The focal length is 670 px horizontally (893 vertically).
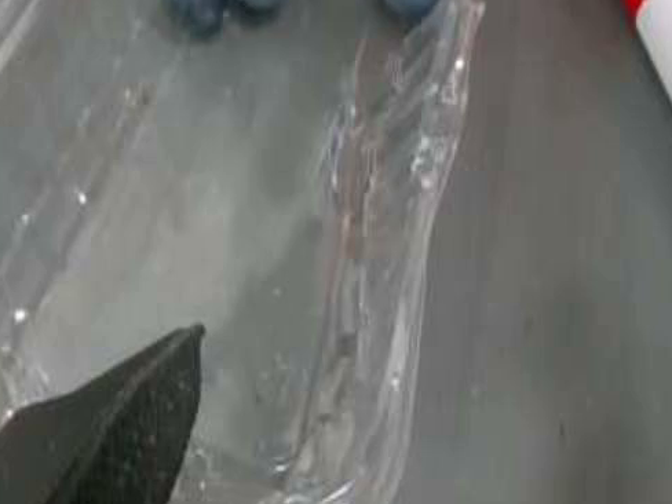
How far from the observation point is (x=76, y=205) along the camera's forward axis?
0.589ft

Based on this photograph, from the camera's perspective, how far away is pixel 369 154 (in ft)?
0.637

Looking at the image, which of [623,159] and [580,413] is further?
[623,159]

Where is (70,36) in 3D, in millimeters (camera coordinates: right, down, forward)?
(-76, -47, 210)

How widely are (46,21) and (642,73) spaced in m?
0.189

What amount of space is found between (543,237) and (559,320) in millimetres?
21

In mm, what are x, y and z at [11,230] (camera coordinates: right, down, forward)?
(-78, -3, 175)

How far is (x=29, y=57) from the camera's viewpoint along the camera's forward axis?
20.4cm

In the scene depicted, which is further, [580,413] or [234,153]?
[234,153]

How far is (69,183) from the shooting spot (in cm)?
18.3

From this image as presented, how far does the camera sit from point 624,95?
21.5 cm

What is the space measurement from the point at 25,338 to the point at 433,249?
0.099m

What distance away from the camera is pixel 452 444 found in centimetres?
15.2

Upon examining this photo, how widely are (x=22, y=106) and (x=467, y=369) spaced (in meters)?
0.131

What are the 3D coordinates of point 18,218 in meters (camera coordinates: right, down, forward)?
(-0.077, -0.006, 0.177)

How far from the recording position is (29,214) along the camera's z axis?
0.582 feet

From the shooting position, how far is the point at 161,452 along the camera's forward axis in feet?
0.356

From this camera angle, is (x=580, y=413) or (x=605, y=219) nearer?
(x=580, y=413)

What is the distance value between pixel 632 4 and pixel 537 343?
0.102m

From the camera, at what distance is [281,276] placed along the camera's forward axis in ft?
0.565

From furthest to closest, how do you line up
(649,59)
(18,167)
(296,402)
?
1. (649,59)
2. (18,167)
3. (296,402)

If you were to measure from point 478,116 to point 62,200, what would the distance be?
0.386 feet

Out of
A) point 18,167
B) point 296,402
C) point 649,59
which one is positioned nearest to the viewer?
point 296,402
